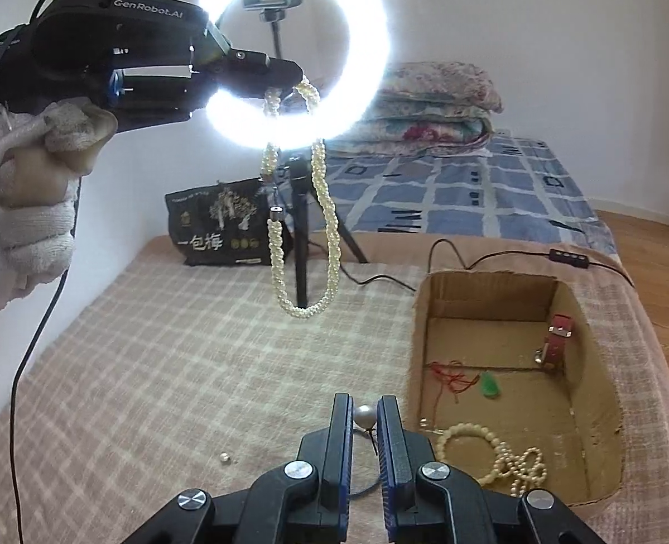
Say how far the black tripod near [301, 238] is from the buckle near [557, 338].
Just about 335 mm.
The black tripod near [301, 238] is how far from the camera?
It's 462 mm away.
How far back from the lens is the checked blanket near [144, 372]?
About 405 mm.
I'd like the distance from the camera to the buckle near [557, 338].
265 mm or so.
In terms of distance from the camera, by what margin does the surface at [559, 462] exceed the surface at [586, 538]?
171 mm behind.
